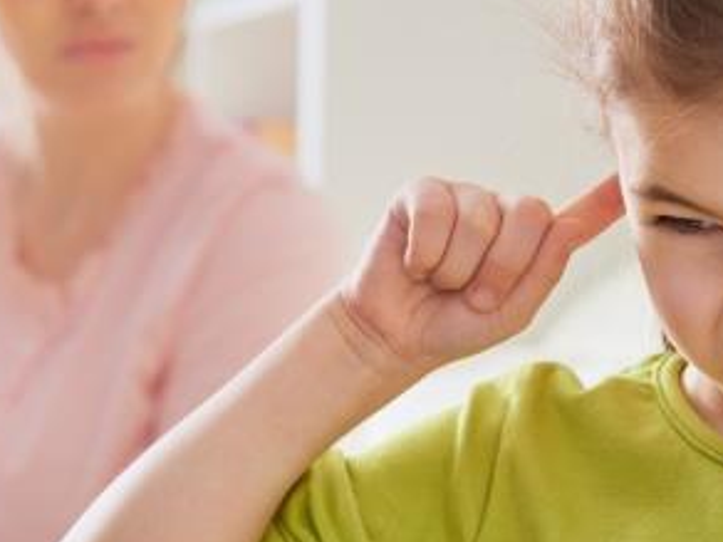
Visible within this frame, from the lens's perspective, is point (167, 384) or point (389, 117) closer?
point (167, 384)

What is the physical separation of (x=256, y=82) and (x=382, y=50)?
37cm

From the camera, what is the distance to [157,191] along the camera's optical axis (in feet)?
3.47

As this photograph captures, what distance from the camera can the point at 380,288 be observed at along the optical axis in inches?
25.1

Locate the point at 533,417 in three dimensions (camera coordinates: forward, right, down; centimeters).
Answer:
(68, 6, 5)

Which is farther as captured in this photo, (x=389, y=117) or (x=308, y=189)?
(x=389, y=117)

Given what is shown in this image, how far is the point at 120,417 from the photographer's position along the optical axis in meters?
1.01

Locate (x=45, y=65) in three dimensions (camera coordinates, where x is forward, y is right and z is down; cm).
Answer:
(112, -19, -12)

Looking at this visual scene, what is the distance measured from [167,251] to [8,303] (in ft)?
0.38

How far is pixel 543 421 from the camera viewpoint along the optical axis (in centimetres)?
68

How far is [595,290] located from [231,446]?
0.64 meters

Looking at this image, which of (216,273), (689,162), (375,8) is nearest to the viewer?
(689,162)

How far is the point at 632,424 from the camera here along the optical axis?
68 centimetres

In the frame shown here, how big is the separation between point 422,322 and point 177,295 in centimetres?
39

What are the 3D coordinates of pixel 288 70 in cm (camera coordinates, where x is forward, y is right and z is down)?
(178, -7, -19)

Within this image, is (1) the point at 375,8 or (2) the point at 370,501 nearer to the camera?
(2) the point at 370,501

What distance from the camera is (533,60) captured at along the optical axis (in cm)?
144

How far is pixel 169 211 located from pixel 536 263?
0.45 meters

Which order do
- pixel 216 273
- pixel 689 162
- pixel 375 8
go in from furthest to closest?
pixel 375 8 → pixel 216 273 → pixel 689 162

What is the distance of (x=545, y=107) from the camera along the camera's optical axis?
1.43 m

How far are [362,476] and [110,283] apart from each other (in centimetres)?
43

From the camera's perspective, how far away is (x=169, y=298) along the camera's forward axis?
101 centimetres

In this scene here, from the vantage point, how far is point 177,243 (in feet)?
3.40
